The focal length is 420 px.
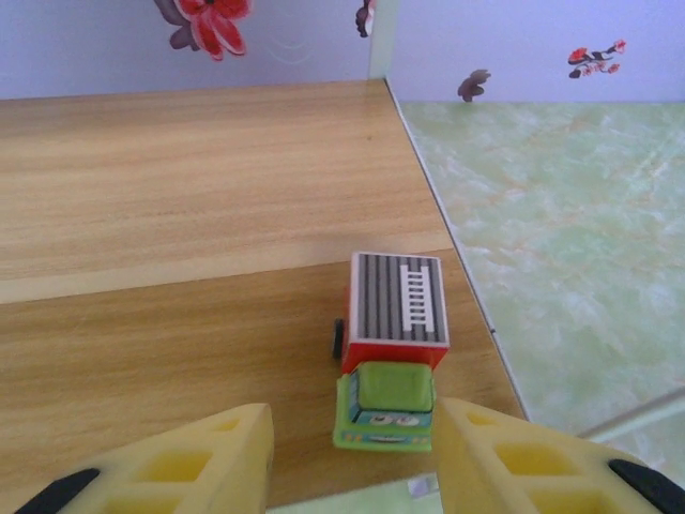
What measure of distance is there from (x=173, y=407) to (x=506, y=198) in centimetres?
37.2

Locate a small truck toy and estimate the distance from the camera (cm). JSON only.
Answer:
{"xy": [391, 343], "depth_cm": 10.8}

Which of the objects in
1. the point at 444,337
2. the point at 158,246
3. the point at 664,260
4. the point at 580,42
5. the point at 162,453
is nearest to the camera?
the point at 162,453

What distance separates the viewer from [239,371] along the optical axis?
13.7cm

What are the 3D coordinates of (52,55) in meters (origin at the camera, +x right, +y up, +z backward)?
(-0.285, 0.197, -0.402)

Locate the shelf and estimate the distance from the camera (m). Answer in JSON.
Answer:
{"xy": [161, 354], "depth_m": 0.138}

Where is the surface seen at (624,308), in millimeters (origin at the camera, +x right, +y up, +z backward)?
(238, -44, -352)

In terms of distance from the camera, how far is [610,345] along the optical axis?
332 millimetres

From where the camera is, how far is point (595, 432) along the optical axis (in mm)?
293

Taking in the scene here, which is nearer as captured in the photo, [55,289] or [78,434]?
[78,434]

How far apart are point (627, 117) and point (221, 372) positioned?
57.6cm

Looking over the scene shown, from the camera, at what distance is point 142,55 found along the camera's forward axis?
1.350ft

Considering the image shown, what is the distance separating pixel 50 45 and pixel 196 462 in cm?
47.9

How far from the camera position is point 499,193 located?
1.368ft

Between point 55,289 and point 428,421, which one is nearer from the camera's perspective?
point 428,421

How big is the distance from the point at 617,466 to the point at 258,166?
0.553 feet

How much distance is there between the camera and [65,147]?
189 mm

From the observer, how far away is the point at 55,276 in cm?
15.1

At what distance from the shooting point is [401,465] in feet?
0.41
